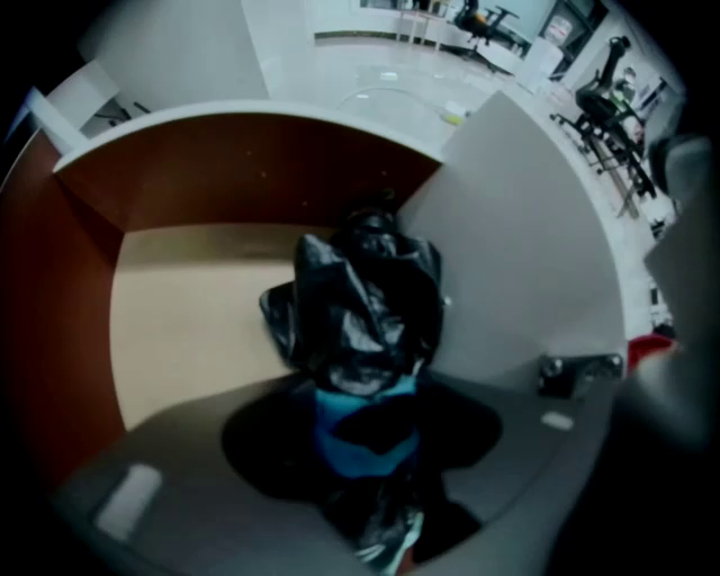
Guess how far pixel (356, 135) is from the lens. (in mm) The camera is separated from pixel (356, 135) by 70 millimeters.
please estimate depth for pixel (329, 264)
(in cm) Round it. From the lens, pixel (329, 264) is about 7 centimeters away.
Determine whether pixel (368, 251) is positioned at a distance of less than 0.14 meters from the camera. Yes.
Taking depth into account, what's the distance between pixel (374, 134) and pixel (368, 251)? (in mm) As the crow flies, pixel (374, 134) to pixel (368, 251) is 63 millimeters.
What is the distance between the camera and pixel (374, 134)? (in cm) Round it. Pixel (374, 134) is at a depth of 7 centimeters.
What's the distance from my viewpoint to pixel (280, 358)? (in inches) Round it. From where the picture was taken, pixel (280, 358) is about 4 inches away.
